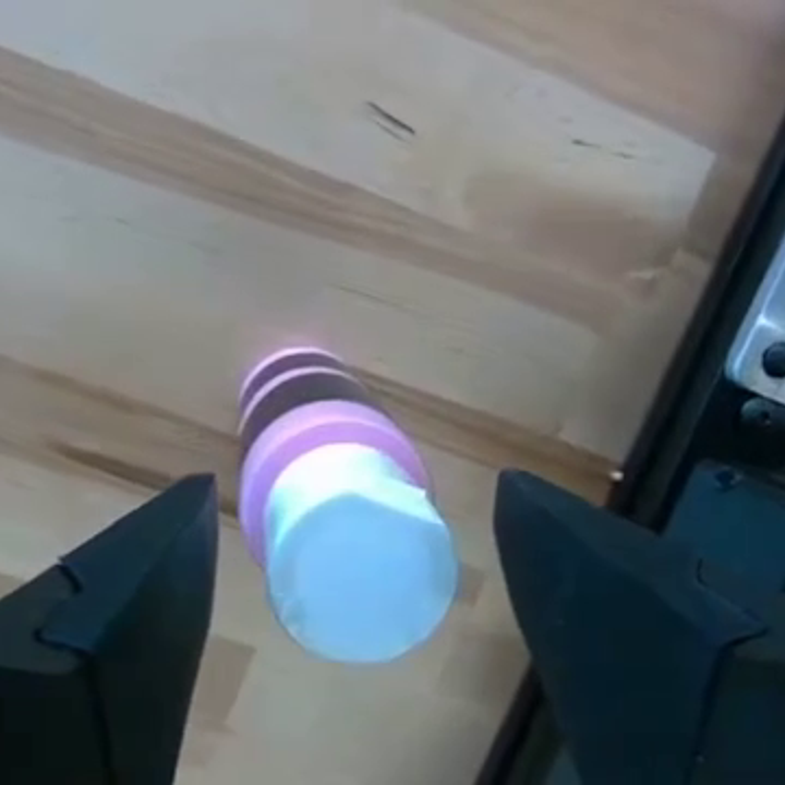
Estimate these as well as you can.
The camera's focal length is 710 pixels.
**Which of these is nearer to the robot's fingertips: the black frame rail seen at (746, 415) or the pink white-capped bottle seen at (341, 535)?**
The pink white-capped bottle

